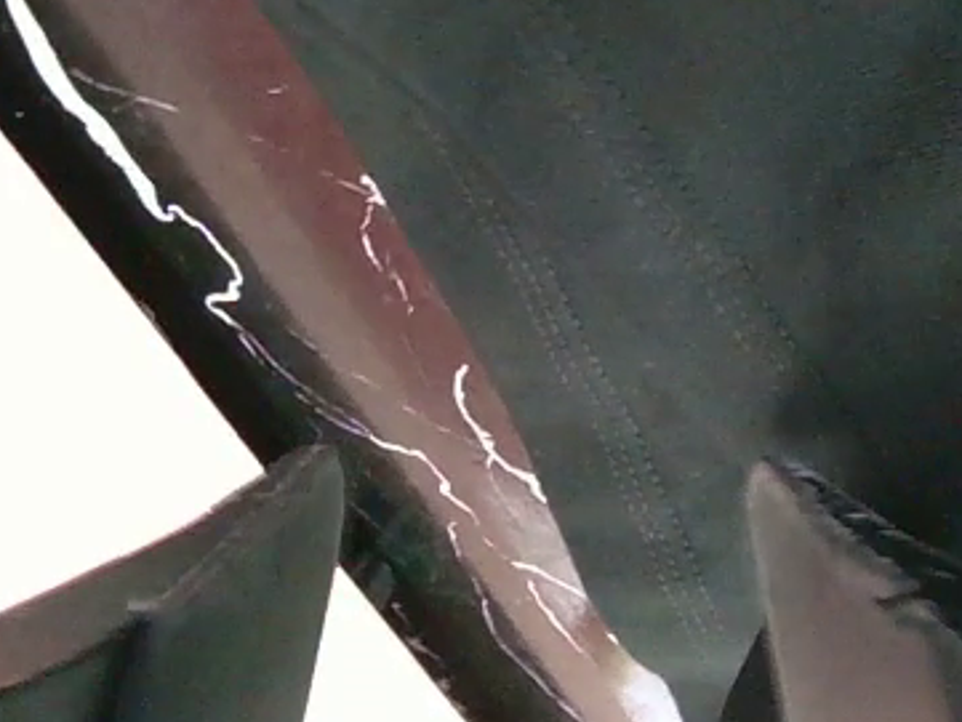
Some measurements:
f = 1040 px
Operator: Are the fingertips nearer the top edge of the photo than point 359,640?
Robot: yes
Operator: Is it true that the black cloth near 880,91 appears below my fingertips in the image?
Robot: no
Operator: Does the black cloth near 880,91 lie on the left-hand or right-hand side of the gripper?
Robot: right
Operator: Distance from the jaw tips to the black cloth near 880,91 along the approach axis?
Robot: ~0.6 inches
